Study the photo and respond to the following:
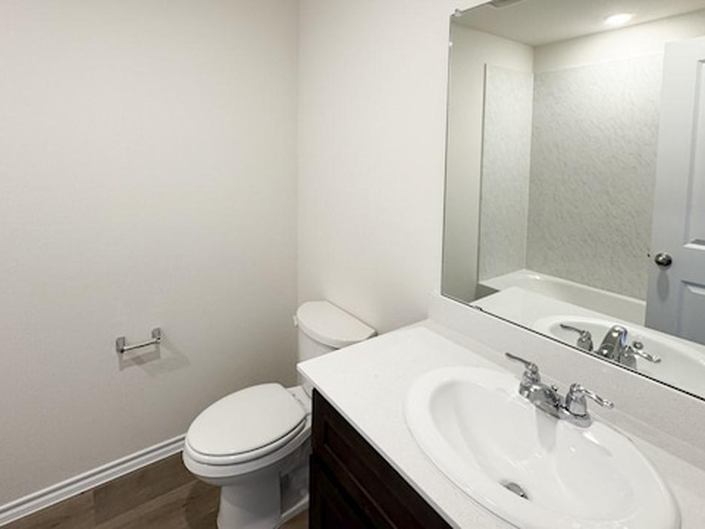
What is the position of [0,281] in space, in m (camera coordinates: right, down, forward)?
(-1.26, 0.06, 1.41)

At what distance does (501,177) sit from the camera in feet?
4.22

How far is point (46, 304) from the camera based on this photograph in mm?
1517

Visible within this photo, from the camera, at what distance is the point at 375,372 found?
44.4 inches

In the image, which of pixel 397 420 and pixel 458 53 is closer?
pixel 397 420

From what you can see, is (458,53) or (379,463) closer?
(379,463)

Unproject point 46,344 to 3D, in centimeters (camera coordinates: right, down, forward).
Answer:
(-119, 31, 154)

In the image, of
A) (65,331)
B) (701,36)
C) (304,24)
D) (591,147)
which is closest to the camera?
(701,36)

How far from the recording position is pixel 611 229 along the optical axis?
1.02 metres

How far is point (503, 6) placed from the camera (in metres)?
1.17

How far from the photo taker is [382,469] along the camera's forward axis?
0.87 m

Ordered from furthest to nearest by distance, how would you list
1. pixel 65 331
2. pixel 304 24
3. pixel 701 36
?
pixel 304 24, pixel 65 331, pixel 701 36

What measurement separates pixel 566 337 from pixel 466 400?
312 millimetres

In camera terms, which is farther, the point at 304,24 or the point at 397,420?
the point at 304,24

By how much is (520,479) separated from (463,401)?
20 centimetres

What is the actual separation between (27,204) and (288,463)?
4.42 ft

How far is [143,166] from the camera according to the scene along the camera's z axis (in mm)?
1643

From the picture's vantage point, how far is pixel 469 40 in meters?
1.26

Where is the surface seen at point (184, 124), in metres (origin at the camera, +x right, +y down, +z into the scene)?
(-0.72, -0.60, 1.72)

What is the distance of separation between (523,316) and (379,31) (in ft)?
3.72

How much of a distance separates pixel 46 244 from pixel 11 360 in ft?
1.49

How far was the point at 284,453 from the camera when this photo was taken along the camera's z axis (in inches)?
57.4

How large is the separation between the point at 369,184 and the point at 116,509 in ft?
5.50
